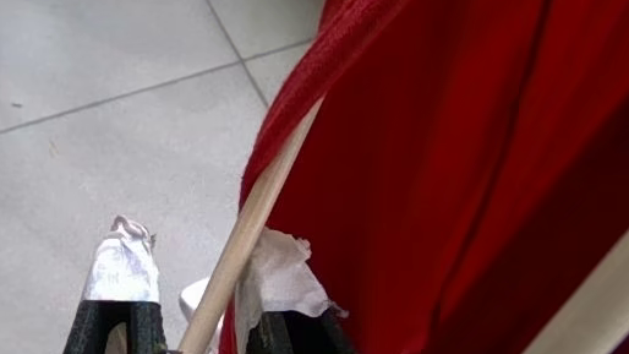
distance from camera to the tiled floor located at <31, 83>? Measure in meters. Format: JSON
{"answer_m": 1.23}
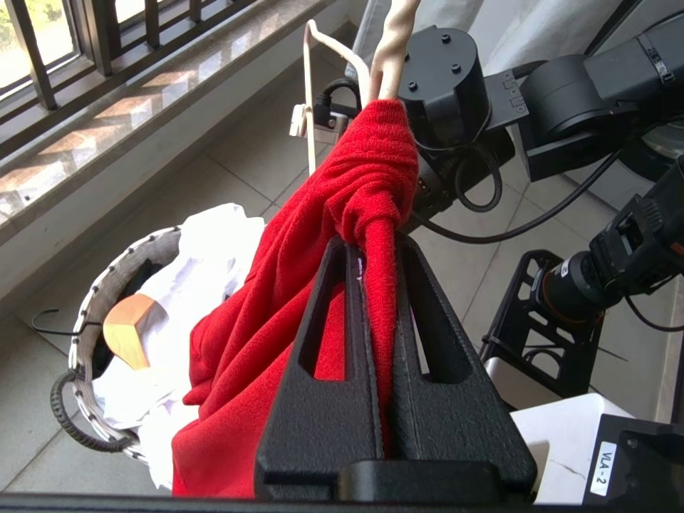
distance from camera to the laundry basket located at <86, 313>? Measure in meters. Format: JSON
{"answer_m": 0.71}
